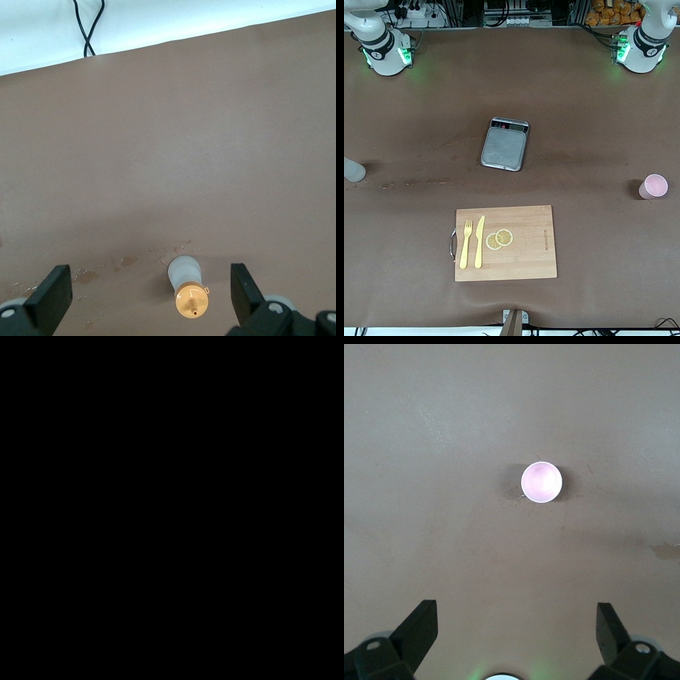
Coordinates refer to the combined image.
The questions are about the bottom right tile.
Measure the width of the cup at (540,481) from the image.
8 cm
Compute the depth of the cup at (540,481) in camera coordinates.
56 cm
